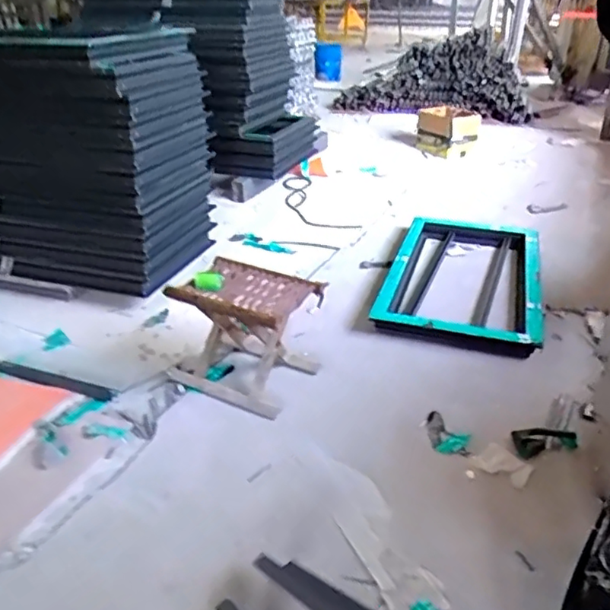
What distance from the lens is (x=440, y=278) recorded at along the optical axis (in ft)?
6.838

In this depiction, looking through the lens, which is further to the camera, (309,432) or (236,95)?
(236,95)

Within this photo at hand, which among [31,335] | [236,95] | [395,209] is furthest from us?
[395,209]

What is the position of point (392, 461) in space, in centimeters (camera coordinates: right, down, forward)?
(20.1, 35.7, 134.4)

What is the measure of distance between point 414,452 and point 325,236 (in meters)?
1.544

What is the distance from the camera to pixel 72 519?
1150 mm

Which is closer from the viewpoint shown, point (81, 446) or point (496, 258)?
point (81, 446)

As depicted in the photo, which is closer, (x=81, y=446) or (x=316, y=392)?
(x=81, y=446)

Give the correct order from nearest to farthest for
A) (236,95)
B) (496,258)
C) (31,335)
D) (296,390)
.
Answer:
(296,390), (31,335), (496,258), (236,95)

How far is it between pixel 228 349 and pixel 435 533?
2.535ft

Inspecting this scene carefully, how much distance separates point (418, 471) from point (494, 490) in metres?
0.163

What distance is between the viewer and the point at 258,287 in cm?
146.0

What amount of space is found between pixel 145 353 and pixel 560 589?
1207 mm

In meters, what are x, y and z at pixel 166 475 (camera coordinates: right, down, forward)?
(-0.299, 0.370, 1.275)

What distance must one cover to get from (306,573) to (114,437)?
0.585m

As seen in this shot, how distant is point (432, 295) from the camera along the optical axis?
1983 mm

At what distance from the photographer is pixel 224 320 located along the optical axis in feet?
4.837

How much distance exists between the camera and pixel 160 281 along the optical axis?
1.934 metres

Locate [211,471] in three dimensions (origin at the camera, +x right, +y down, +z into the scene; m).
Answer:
(-0.204, 0.366, 1.291)

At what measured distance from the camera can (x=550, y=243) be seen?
8.632 ft

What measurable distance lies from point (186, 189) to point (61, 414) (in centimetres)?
84.7

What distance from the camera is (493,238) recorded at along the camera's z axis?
91.65 inches

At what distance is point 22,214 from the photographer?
1.906 m
